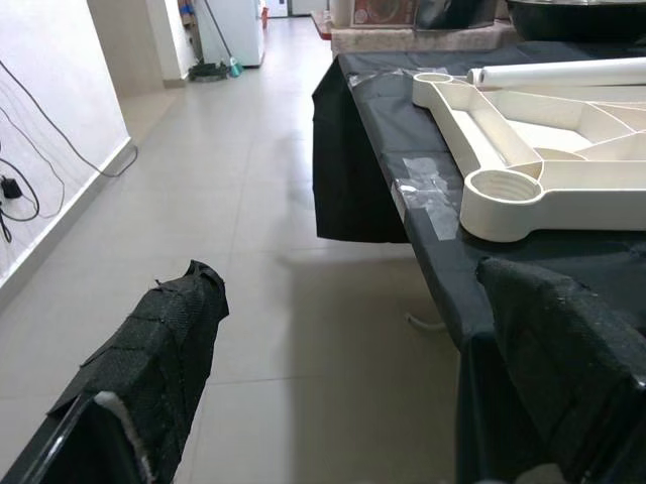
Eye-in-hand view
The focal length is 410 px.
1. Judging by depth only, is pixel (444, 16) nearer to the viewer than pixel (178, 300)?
No.
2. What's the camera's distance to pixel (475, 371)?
23.0 cm.
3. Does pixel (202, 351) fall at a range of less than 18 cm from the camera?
Yes.
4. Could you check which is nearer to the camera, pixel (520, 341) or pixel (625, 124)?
Pixel (520, 341).
